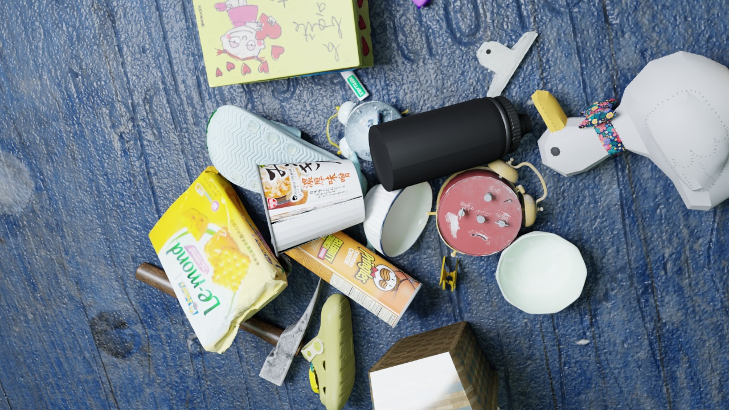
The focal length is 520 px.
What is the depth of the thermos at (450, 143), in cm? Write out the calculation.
Opposite edges: (371, 161), (528, 118)
Real size across the line of sight ≈ 20.9 cm
Size in the image = √((528 − 371)² + (161 − 118)²) = 163 px
Depth = focal length × real size ÷ size in the image = 520 × 20.9 ÷ 163 = 66.7 cm
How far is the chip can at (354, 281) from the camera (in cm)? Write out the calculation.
Opposite edges: (291, 249), (399, 320)
Real size across the line of sight ≈ 18.8 cm
Size in the image = √((399 − 291)² + (320 − 249)²) = 129 px
Depth = focal length × real size ÷ size in the image = 520 × 18.8 ÷ 129 = 75.8 cm
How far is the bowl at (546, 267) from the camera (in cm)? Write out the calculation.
Opposite edges: (495, 273), (587, 273)
Real size across the line of sight ≈ 12.8 cm
Size in the image = 587 − 495 = 92 px
Depth = focal length × real size ÷ size in the image = 520 × 12.8 ÷ 92 = 72.3 cm
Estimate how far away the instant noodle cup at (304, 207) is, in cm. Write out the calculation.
Opposite edges: (265, 211), (362, 190)
Real size across the line of sight ≈ 13.1 cm
Size in the image = √((362 − 265)² + (211 − 190)²) = 99 px
Depth = focal length × real size ÷ size in the image = 520 × 13.1 ÷ 99 = 68.8 cm
